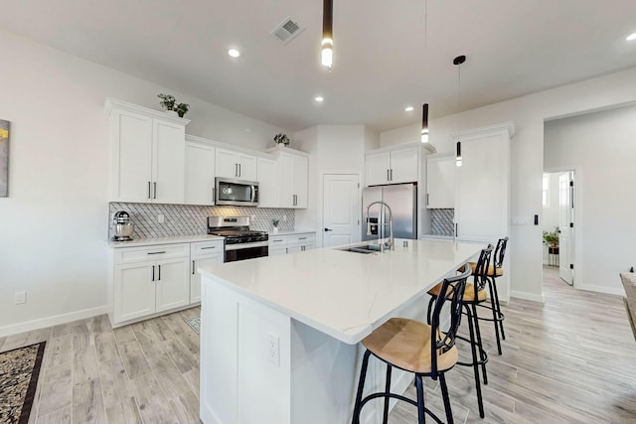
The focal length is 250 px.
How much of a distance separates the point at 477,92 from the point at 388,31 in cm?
202

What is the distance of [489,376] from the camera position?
1.92m

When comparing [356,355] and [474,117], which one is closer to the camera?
[356,355]

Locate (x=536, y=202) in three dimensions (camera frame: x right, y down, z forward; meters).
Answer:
(3.15, -0.14, 3.60)

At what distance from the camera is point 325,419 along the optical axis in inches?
43.6

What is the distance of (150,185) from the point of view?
121 inches

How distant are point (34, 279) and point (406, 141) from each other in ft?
18.7

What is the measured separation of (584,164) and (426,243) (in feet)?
11.6

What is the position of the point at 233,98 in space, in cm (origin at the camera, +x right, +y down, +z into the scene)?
(-131, -175, 384)

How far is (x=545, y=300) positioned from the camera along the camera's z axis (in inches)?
140

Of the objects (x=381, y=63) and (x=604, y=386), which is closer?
(x=604, y=386)

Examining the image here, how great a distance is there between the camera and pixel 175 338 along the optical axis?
247 centimetres

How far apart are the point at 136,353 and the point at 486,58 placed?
464cm

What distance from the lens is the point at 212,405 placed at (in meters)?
1.42

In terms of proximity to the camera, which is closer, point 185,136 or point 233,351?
point 233,351

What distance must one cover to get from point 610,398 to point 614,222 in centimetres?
353

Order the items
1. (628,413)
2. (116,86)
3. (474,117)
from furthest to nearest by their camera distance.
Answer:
(474,117), (116,86), (628,413)

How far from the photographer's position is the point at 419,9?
2.15m

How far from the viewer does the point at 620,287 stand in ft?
12.3

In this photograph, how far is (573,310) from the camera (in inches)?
127

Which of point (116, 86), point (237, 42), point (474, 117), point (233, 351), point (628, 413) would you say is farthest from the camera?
point (474, 117)

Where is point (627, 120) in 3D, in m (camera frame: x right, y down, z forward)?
(4.64, -1.37, 3.73)

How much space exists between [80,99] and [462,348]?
4.87 m
